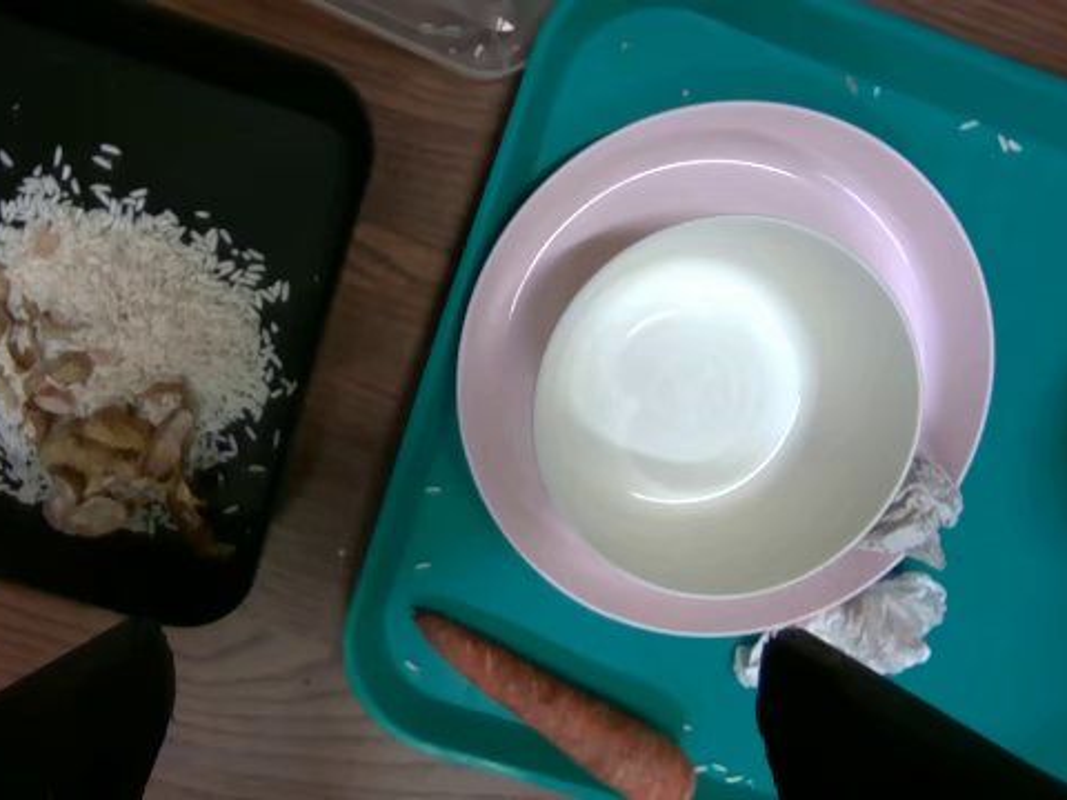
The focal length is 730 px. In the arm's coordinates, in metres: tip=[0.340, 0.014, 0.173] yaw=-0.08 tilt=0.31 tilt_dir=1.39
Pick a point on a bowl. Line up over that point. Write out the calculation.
Bowl: pixel (730, 378)
Going straight down, the gripper lands at: (451, 424)
Error right in the image ≈ 0.102 m
Error up in the image ≈ 0.019 m
Image right, in the arm's axes = (cos(yaw), sin(yaw)) = (cos(-0.08), sin(-0.08)) = (0.997, -0.080)
Image up, in the arm's axes = (-sin(yaw), cos(yaw)) = (0.080, 0.997)
Move = error right × image right + error up × image up = 0.102 × (0.997, -0.080) + 0.019 × (0.080, 0.997) = (0.103, 0.011) m
Goal = tip + move = (0.340, 0.014) + (0.103, 0.011) = (0.443, 0.025) m
Distance to move = √(0.103² + 0.011²) = 0.104 m
Lined up already (within 0.02 m)? 0.104 ≥ 0.02, so no
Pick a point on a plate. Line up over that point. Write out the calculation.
Plate: pixel (770, 158)
Going straight down, the gripper lands at: (451, 424)
Error right in the image ≈ 0.108 m
Error up in the image ≈ 0.095 m
Image right, in the arm's axes = (cos(yaw), sin(yaw)) = (cos(-0.08), sin(-0.08)) = (0.997, -0.080)
Image up, in the arm's axes = (-sin(yaw), cos(yaw)) = (0.080, 0.997)
Move = error right × image right + error up × image up = 0.108 × (0.997, -0.080) + 0.095 × (0.080, 0.997) = (0.115, 0.086) m
Goal = tip + move = (0.340, 0.014) + (0.115, 0.086) = (0.455, 0.100) m
Distance to move = √(0.115² + 0.086²) = 0.144 m
Lined up already (within 0.02 m)? 0.144 ≥ 0.02, so no
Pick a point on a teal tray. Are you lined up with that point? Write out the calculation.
Teal tray: pixel (1052, 670)
Going straight down, the gripper lands at: (451, 424)
Error right in the image ≈ 0.247 m
Error up in the image ≈ -0.100 m
Image right, in the arm's axes = (cos(yaw), sin(yaw)) = (cos(-0.08), sin(-0.08)) = (0.997, -0.080)
Image up, in the arm's axes = (-sin(yaw), cos(yaw)) = (0.080, 0.997)
Move = error right × image right + error up × image up = 0.247 × (0.997, -0.080) + (-0.100) × (0.080, 0.997) = (0.238, -0.119) m
Goal = tip + move = (0.340, 0.014) + (0.238, -0.119) = (0.578, -0.105) m
Distance to move = √(0.238² + (-0.119)²) = 0.266 m
Lined up (within 0.02 m)? 0.266 ≥ 0.02, so no
